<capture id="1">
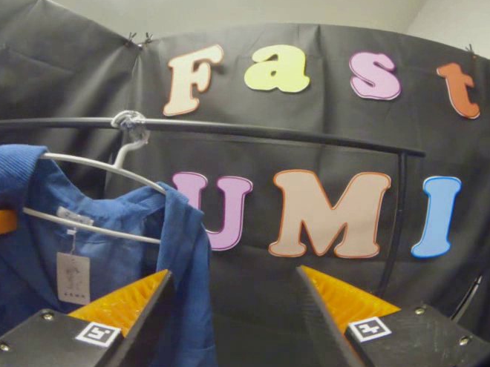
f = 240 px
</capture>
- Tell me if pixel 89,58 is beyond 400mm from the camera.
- yes
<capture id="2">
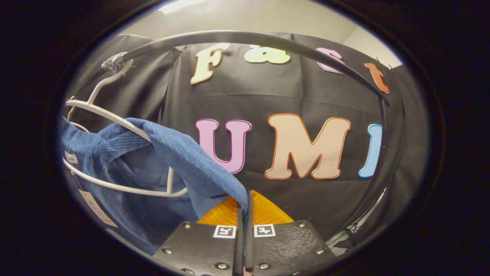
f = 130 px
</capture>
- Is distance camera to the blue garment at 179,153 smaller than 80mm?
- no
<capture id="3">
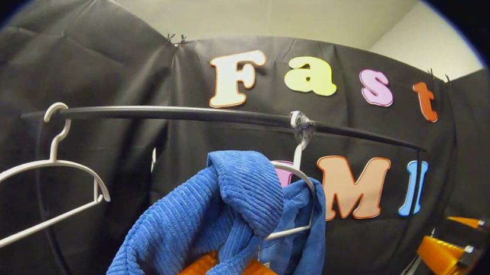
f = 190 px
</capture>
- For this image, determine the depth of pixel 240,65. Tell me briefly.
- Along the camera's viewing axis, pixel 240,65 is 855mm out.
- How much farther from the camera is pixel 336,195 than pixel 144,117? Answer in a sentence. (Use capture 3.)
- How much farther pixel 336,195 is than pixel 144,117 from the camera: 409mm.
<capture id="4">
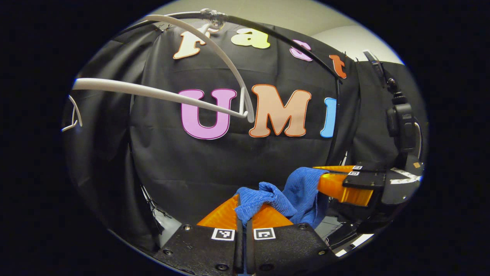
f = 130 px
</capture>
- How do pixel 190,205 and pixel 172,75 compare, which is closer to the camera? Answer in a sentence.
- Checking pixel 190,205 against pixel 172,75, the one with less depth is pixel 172,75.
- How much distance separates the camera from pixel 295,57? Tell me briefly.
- The camera sees pixel 295,57 at a depth of 545mm.
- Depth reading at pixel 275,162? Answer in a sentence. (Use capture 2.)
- From the look of it, pixel 275,162 is 466mm from the camera.
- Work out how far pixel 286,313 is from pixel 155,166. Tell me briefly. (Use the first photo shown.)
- Measured in 3D, the distance from pixel 286,313 to pixel 155,166 is 767mm.
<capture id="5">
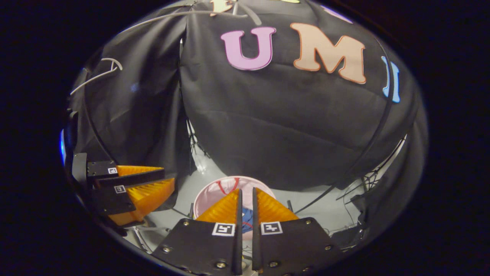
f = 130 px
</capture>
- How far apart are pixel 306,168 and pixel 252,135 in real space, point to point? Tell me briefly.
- Taking depth into account, pixel 306,168 and pixel 252,135 are 416mm apart.
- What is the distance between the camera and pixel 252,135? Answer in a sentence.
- Relative to the camera, pixel 252,135 sits at a depth of 674mm.
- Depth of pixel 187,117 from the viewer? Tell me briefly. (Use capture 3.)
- The depth of pixel 187,117 is 212mm.
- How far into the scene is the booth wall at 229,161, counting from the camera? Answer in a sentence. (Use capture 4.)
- The range from the camera to the booth wall at 229,161 is 612mm.
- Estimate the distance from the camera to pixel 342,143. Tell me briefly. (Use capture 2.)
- The camera is separated from pixel 342,143 by 382mm.
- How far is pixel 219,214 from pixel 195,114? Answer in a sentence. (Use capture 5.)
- The segment joining pixel 219,214 and pixel 195,114 has a length of 775mm.
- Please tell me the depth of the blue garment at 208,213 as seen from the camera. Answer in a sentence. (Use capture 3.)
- The distance between the lens and the blue garment at 208,213 is 110mm.
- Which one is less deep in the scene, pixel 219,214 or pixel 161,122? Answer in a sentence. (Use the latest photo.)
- In the depth comparison of pixel 219,214 and pixel 161,122, the closer one is pixel 219,214.
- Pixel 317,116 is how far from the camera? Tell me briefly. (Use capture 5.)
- Pixel 317,116 has a depth from the camera of 471mm.
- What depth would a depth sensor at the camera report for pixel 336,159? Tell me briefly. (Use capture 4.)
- The distance from the camera to pixel 336,159 is 644mm.
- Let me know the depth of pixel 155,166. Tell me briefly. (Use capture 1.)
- In camera coordinates, pixel 155,166 has a depth of 859mm.
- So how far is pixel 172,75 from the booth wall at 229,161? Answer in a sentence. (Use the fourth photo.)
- A string stretched from pixel 172,75 to the booth wall at 229,161 would measure 621mm.
